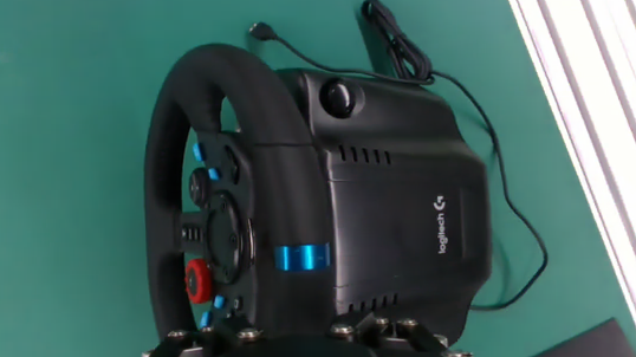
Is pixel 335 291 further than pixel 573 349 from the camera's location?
No

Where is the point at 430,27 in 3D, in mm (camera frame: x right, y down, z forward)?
(114, -153, 549)

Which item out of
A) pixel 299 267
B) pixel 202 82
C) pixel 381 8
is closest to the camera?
pixel 299 267

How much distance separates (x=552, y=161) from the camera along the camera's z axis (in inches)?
21.64

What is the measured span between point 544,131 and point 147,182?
391mm

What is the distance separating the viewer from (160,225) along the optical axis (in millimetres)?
459

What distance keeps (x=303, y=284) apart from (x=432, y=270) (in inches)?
6.63

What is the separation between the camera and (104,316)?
1.812 feet

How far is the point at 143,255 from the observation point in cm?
55.2

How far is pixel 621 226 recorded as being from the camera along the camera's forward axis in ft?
1.814

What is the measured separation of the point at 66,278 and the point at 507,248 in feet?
1.499

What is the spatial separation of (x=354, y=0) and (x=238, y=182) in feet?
0.883

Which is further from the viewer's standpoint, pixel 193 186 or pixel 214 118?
pixel 193 186

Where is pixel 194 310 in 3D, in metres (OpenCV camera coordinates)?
(-0.112, 0.120, 0.482)

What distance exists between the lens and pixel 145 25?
0.552 metres

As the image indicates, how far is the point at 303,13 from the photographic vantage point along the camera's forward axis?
0.549m

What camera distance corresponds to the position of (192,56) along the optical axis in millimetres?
375

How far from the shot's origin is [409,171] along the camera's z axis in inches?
16.92

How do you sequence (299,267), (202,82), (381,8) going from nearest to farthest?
(299,267)
(202,82)
(381,8)

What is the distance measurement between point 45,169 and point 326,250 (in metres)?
0.395

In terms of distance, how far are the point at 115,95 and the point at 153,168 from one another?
143mm

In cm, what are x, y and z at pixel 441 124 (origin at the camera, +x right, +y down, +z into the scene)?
(10.7, -4.7, 46.7)

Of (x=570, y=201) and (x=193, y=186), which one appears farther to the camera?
(x=570, y=201)
